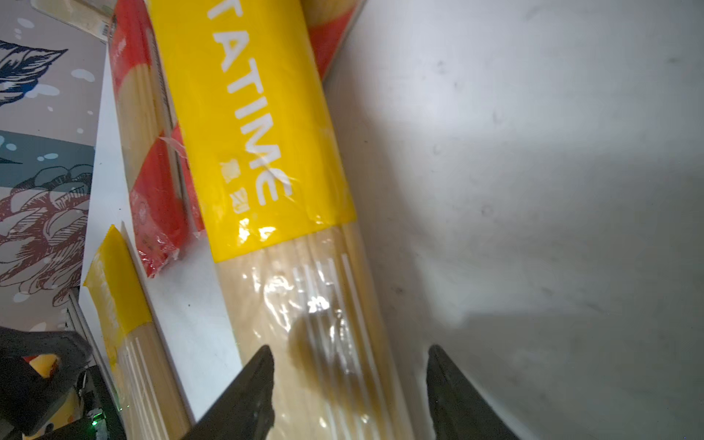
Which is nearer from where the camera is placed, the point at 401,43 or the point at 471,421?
the point at 471,421

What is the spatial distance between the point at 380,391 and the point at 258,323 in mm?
54

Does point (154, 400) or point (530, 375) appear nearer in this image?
point (530, 375)

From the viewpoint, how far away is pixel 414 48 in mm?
111

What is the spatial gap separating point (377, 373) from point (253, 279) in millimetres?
60

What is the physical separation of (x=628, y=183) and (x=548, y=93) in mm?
36

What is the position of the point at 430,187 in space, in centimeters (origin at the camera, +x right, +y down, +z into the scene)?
(3.4, -1.3, 10.8)

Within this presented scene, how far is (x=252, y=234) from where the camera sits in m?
0.100

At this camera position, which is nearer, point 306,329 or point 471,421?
point 471,421

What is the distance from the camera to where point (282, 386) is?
10.2cm

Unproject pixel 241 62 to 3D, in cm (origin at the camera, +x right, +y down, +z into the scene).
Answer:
(-4.4, -5.9, 9.8)

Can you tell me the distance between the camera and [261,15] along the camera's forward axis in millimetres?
97

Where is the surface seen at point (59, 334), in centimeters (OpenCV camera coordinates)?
(-15.1, 5.5, 12.7)

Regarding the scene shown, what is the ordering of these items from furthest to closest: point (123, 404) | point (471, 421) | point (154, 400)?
point (123, 404) > point (154, 400) > point (471, 421)

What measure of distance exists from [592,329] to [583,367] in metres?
0.012

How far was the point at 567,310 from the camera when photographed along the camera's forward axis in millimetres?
84

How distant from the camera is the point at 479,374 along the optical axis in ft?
0.323

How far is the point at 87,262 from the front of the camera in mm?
433

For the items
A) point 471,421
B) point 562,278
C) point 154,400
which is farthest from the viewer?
point 154,400

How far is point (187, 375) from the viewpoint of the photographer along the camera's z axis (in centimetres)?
22.7

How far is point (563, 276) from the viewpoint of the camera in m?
0.084

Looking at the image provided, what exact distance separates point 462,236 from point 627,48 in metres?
0.073

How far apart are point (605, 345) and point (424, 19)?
13.4 cm
